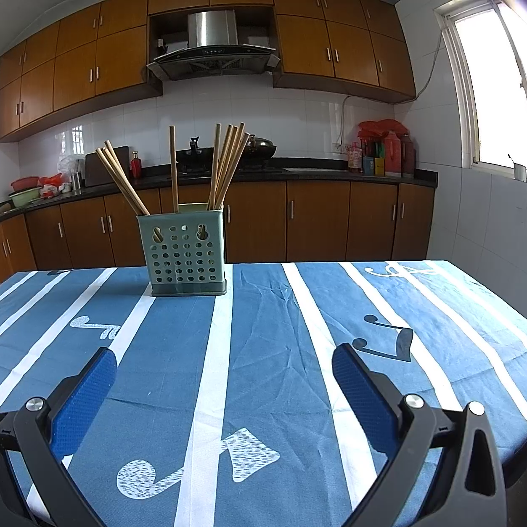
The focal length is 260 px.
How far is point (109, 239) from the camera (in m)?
1.58
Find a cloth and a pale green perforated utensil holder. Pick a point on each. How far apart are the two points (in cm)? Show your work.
Cloth: pixel (226, 433), depth ≈ 19.7 cm
Pale green perforated utensil holder: pixel (184, 253), depth ≈ 40.0 cm
Difference in the image plane ≈ 18.3 cm
Depth difference = 40.0 - 19.7 = 20.3 cm
Distance = √(difference in the image plane² + depth difference²) = √(18.3² + 20.3²) = 27.3 cm
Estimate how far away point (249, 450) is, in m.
0.18
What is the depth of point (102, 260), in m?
1.64
